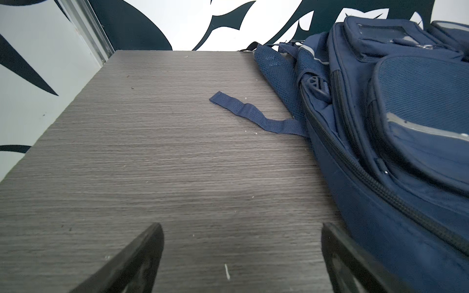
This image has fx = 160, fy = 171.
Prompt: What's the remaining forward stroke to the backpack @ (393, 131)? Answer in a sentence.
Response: The axial distance from the jaws to the backpack @ (393, 131) is 6 centimeters.

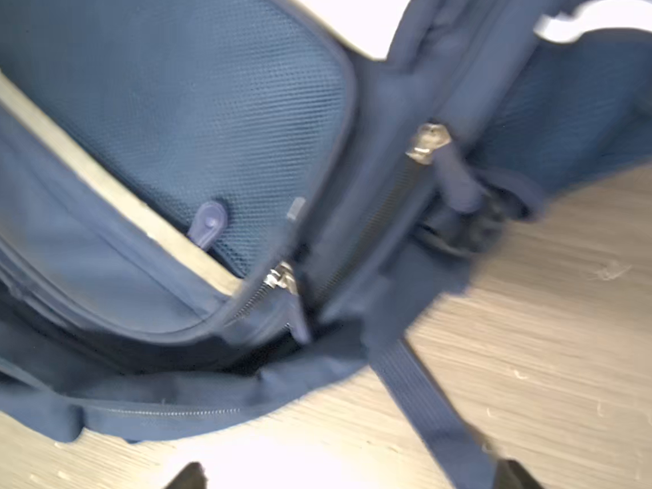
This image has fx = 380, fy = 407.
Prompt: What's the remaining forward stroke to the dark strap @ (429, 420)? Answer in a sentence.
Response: The axial distance from the jaws to the dark strap @ (429, 420) is 9 centimeters.

